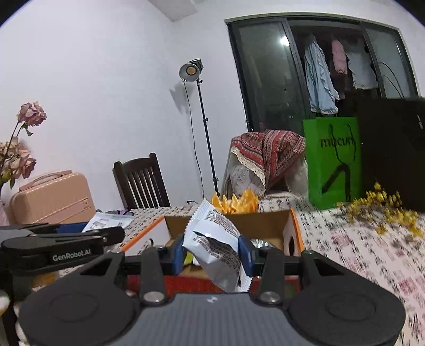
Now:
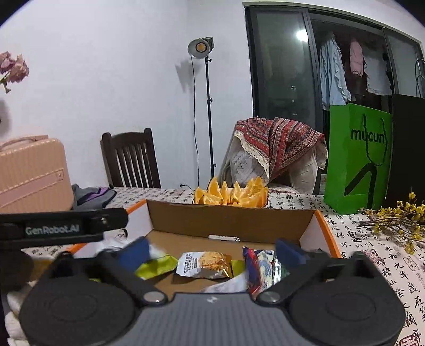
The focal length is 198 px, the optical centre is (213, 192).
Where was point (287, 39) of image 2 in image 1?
[270, 49]
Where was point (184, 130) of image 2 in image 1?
[185, 149]
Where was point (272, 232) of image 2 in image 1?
[260, 230]
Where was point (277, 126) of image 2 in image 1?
[267, 138]
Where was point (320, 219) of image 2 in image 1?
[292, 215]
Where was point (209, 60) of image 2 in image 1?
[200, 81]
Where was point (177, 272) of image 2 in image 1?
[193, 263]
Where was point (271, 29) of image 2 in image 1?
[254, 42]
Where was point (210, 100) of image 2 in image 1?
[206, 119]
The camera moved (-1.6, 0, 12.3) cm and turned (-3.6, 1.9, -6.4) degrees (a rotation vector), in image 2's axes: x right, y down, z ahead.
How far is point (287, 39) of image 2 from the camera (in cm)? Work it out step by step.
Same point in image 1: (270, 49)
Lens distortion: too large to triangulate
Depth by eye ≈ 143.1 cm
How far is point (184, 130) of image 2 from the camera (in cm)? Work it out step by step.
Same point in image 1: (185, 149)
Lens distortion: small
With the camera's turn undone = (185, 149) rotated by (3.6, -1.9, 6.4) degrees = (184, 132)
Disparity in y = 132 − 130 = 2 px, too small to triangulate
Depth by eye ≈ 168.3 cm
